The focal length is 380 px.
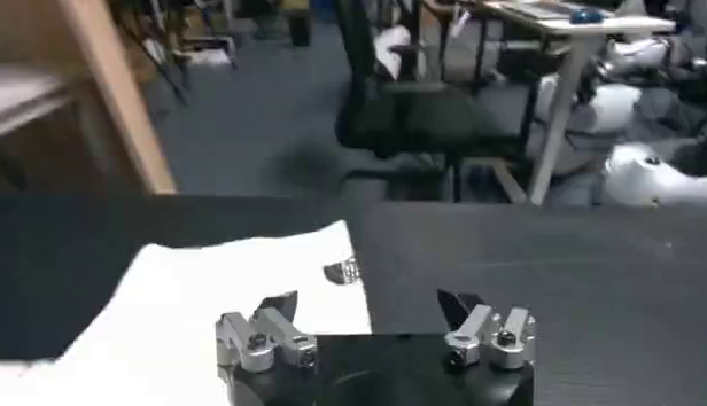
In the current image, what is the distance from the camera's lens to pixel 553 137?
1462mm

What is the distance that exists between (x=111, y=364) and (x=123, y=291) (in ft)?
0.219

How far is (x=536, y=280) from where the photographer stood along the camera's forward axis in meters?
0.285

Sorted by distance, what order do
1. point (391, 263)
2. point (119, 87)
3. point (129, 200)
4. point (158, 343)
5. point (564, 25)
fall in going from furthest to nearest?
1. point (564, 25)
2. point (119, 87)
3. point (129, 200)
4. point (391, 263)
5. point (158, 343)

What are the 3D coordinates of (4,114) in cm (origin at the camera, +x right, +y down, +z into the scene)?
(-68.4, -17.3, 72.1)

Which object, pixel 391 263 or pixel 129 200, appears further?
pixel 129 200

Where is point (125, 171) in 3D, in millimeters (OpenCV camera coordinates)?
(-653, -90, 1060)

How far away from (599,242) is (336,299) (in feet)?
0.758

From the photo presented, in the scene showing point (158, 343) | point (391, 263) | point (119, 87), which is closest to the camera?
point (158, 343)

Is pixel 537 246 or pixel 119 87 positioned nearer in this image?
pixel 537 246

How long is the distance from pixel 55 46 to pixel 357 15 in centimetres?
96.2

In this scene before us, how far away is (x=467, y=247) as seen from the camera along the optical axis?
0.319 m

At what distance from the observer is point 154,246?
0.332 meters

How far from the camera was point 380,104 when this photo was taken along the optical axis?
4.441 ft

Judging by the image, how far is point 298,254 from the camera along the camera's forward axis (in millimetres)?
317

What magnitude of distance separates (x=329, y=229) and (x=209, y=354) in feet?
0.482

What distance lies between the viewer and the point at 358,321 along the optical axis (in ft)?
0.840

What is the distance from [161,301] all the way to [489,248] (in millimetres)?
265

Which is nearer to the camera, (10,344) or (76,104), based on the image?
(10,344)

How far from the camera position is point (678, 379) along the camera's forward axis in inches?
8.60

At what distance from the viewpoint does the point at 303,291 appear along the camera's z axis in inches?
11.10

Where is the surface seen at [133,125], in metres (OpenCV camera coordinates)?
(-0.567, -0.199, 0.954)

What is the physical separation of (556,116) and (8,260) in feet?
5.157
